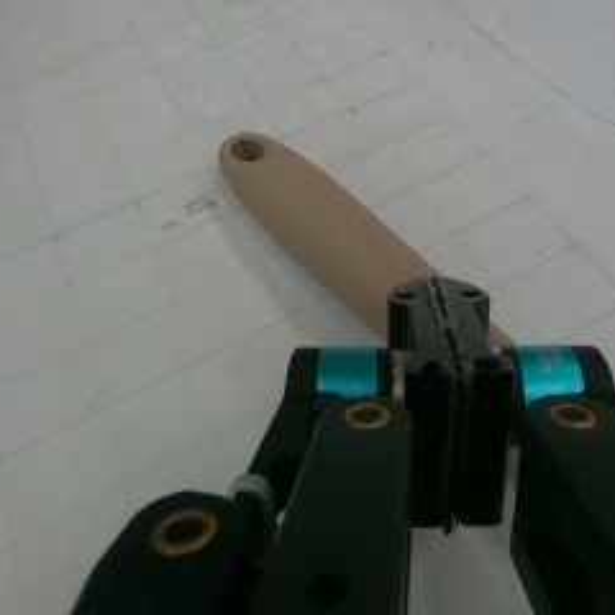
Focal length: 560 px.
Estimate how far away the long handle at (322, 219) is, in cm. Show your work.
Real size ≈ 2.0 cm
Edge pixels: (292, 253), (347, 192)
Size in the image = √((347 − 292)² + (253 − 192)²) = 82 px
Depth = focal length × real size ÷ size in the image = 560 × 2.0 ÷ 82 = 13.7 cm
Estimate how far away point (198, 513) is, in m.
0.056
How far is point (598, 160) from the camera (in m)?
0.151
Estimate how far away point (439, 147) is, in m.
0.158
